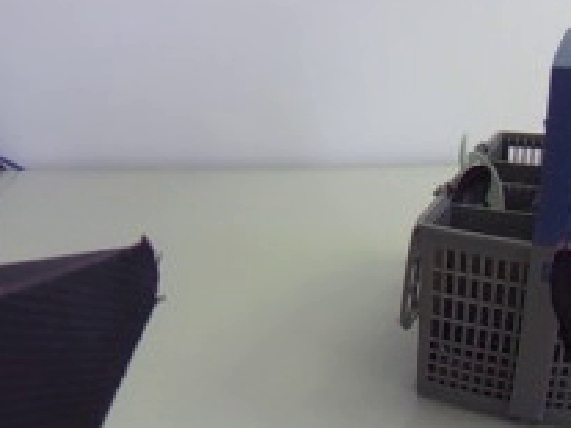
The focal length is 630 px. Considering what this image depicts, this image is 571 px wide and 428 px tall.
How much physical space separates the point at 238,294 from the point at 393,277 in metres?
0.130

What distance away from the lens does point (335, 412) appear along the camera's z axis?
36.8 cm

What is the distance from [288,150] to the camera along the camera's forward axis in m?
0.815

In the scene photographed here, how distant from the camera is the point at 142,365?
417 millimetres

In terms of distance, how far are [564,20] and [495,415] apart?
1.965ft

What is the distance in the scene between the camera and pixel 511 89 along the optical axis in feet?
2.558

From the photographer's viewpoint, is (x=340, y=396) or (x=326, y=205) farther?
(x=326, y=205)

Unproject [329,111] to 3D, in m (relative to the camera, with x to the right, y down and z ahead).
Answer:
(0.056, -0.131, 0.795)

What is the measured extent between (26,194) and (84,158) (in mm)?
118

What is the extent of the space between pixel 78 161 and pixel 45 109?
8.5 centimetres

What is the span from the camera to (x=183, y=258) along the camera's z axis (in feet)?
1.884

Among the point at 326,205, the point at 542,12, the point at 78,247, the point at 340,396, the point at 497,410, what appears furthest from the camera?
the point at 542,12

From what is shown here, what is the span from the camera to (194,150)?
82.0cm

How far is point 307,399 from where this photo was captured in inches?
15.00

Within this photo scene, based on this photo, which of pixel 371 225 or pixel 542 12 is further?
pixel 542 12

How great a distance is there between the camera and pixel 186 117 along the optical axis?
2.638 ft

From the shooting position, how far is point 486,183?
0.385 metres

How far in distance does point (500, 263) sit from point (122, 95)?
0.611 meters

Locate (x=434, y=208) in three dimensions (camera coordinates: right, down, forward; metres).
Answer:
(0.085, -0.002, 0.350)

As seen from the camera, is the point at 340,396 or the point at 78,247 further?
the point at 78,247

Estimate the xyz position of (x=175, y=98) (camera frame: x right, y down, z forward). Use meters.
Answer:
(-0.145, -0.147, 0.795)

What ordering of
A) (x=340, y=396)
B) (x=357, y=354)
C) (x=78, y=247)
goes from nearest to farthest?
(x=340, y=396), (x=357, y=354), (x=78, y=247)

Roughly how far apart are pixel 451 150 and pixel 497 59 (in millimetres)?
137
